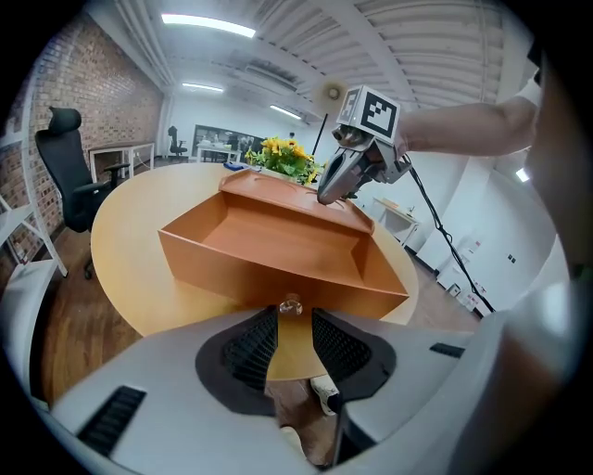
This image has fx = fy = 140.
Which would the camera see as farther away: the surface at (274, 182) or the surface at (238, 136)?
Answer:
surface at (238, 136)
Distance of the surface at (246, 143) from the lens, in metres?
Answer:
4.55
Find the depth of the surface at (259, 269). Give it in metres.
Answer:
0.10
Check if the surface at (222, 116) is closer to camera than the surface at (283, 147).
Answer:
No.
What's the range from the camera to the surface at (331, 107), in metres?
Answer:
3.42
